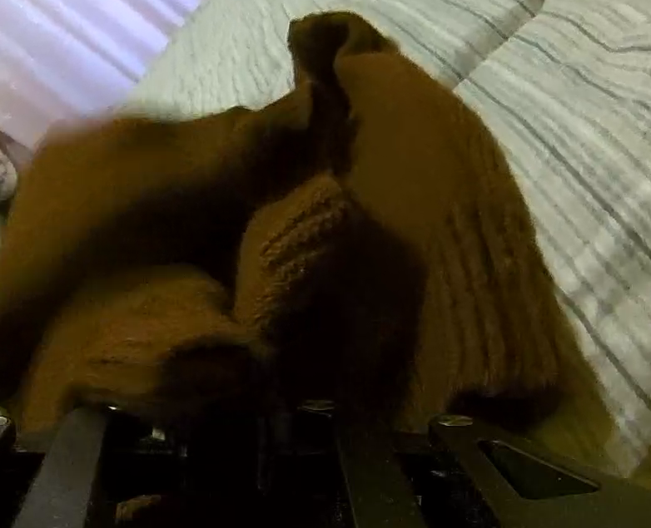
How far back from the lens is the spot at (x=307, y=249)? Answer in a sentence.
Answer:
In this image, the depth of the spot at (x=307, y=249) is roughly 10.1 cm.
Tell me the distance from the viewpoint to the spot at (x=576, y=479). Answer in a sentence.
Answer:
In this image, the depth of the spot at (x=576, y=479) is roughly 7.7 cm.
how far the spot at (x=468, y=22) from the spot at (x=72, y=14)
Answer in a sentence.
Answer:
The actual distance between the spot at (x=468, y=22) and the spot at (x=72, y=14) is close to 199.7 cm.
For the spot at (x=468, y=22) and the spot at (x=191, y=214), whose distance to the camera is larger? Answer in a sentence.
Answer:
From the camera's viewpoint, the farther of the spot at (x=468, y=22) and the spot at (x=191, y=214) is the spot at (x=468, y=22).
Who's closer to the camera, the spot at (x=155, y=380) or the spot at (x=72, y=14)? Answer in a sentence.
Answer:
Comparing the spot at (x=155, y=380) with the spot at (x=72, y=14), the nearer to the camera is the spot at (x=155, y=380).
